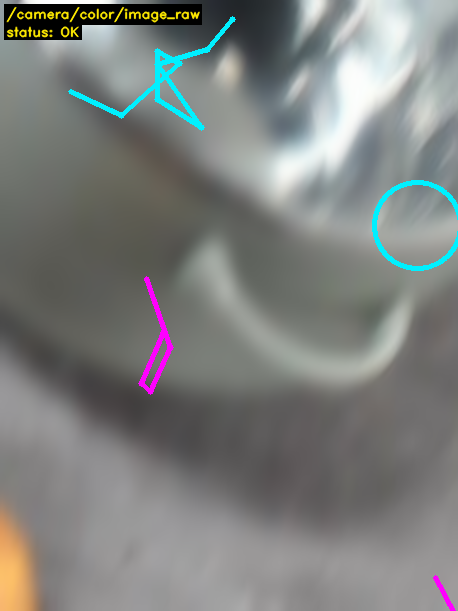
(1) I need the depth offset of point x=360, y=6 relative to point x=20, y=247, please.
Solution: 9.0 cm behind.
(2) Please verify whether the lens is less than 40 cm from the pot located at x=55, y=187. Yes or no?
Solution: Yes
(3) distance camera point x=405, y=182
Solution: It's 41.7 cm away.
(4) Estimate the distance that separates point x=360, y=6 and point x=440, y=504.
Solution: About 21.3 cm, straight-line.
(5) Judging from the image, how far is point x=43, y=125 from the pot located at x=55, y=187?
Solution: 2.1 cm or so.
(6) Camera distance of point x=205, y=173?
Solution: Somewhere near 29.6 cm.
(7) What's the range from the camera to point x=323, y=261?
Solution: I'd estimate 31.4 cm.
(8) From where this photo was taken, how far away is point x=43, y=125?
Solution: It's 30.3 cm away.
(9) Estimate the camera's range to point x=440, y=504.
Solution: Roughly 45.6 cm from the viewpoint.
